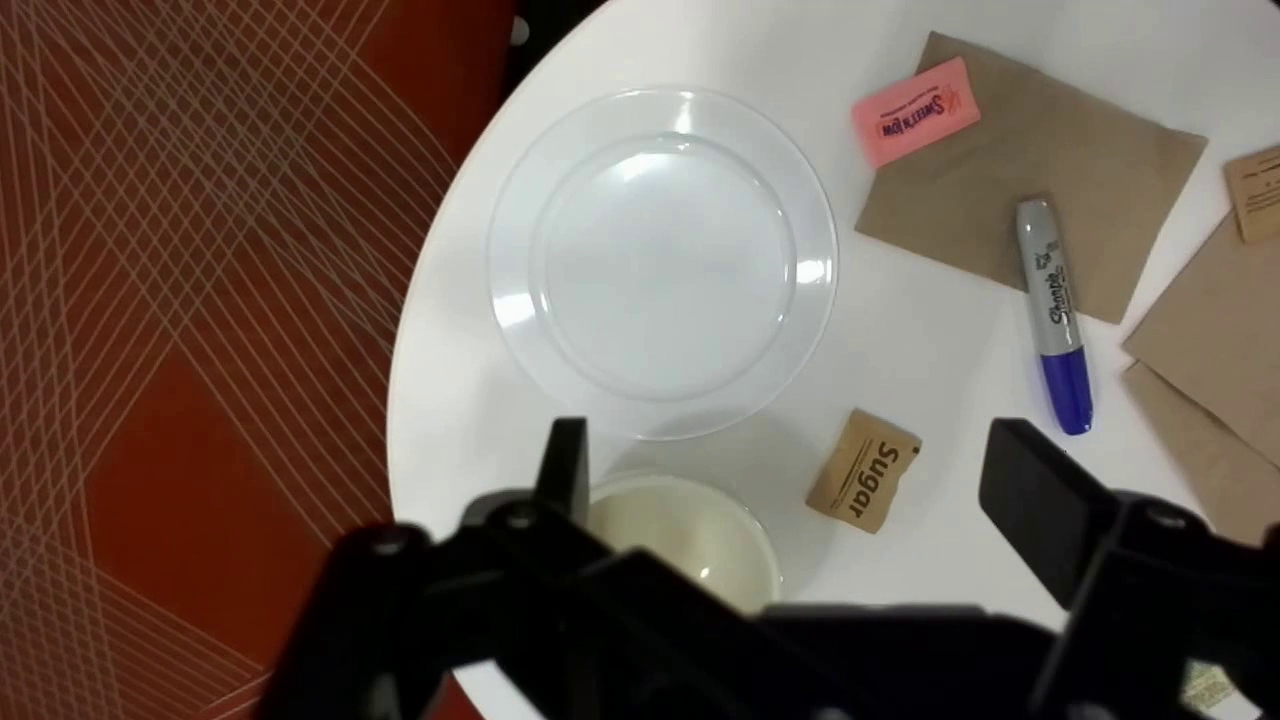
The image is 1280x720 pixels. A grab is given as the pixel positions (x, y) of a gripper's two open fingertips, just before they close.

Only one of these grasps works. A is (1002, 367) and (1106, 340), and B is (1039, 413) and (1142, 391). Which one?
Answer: A

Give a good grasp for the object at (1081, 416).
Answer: [[1010, 332], [1083, 306]]

